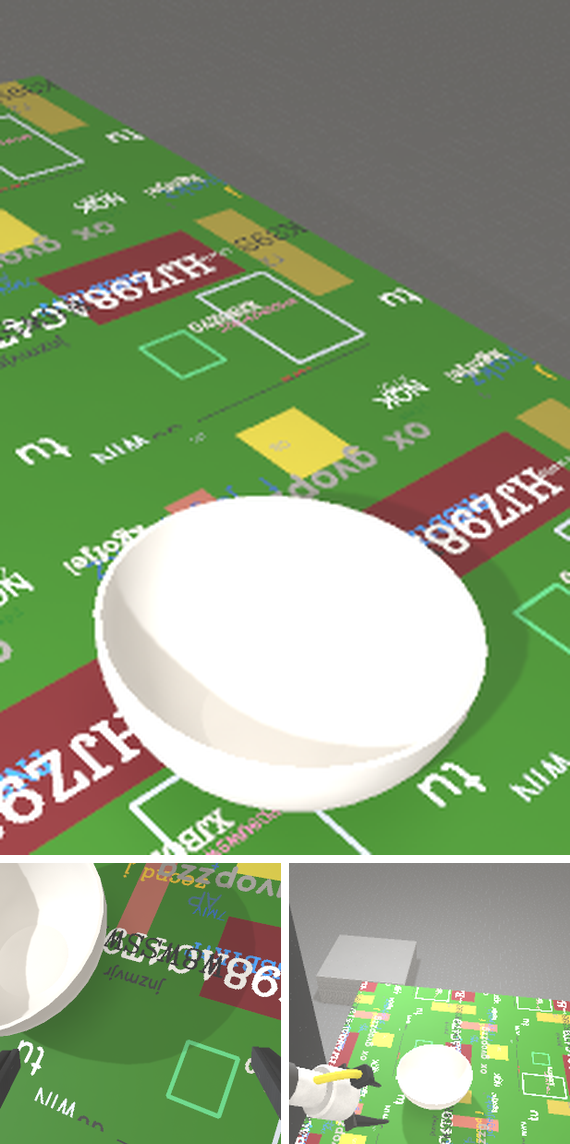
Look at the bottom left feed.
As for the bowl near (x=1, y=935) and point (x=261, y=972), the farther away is the bowl near (x=1, y=935).
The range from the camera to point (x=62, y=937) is 39.7 cm.
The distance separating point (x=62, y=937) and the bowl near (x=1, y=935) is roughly 6.6 cm.
